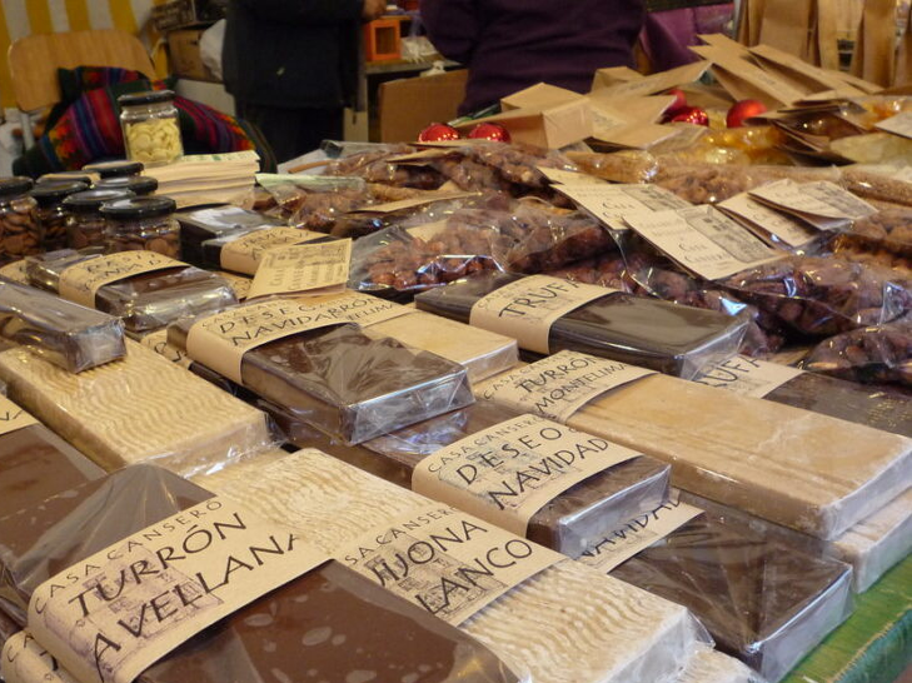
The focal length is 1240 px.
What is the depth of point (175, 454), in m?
0.825
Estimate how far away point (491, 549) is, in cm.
72.9
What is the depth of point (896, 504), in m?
0.802
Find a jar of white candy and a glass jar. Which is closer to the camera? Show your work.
Jar of white candy: pixel (150, 126), depth ≈ 144.3 cm
Glass jar: pixel (0, 220), depth ≈ 120.4 cm
Compare the depths: 120.4 < 144.3
Closer to the camera: glass jar
